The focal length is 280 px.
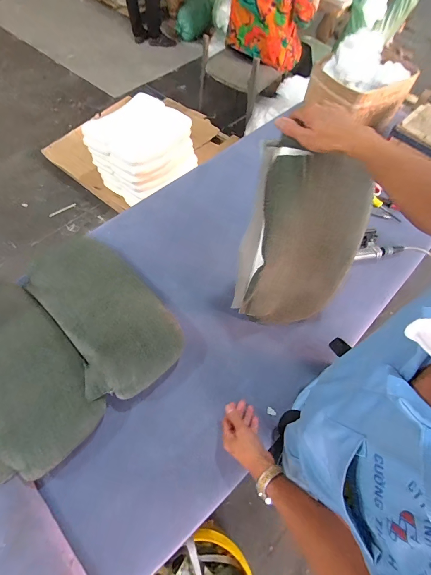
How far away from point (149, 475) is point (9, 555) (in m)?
0.253

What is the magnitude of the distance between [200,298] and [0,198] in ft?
6.594

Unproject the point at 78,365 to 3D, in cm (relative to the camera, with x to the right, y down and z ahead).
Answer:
(-30.1, 17.3, 62.4)

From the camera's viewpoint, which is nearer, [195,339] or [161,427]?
[161,427]

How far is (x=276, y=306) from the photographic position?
687 millimetres

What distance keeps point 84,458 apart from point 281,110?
2140 millimetres

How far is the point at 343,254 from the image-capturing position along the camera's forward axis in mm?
616

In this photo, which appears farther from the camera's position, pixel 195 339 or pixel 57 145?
pixel 57 145

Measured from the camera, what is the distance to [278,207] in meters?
0.536

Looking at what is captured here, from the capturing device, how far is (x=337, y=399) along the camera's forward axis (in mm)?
346

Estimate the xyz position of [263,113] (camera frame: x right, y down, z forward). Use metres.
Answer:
(0.321, -1.171, 1.901)

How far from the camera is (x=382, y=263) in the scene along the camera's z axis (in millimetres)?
835

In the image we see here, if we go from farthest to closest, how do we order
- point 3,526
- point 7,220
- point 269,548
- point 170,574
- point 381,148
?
point 7,220
point 269,548
point 170,574
point 3,526
point 381,148

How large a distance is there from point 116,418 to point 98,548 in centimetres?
21.8

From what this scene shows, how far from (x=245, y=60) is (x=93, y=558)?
101.11 inches

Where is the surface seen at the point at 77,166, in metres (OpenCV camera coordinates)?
(-0.946, -0.832, 1.940)

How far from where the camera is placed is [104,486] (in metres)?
0.561

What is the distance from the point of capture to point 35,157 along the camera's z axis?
2.184 metres

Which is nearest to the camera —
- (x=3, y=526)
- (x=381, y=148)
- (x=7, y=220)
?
(x=381, y=148)

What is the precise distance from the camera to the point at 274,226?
546 millimetres

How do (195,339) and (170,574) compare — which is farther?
(170,574)

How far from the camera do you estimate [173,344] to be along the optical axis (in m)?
0.655

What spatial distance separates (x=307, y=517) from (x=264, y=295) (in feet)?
1.297
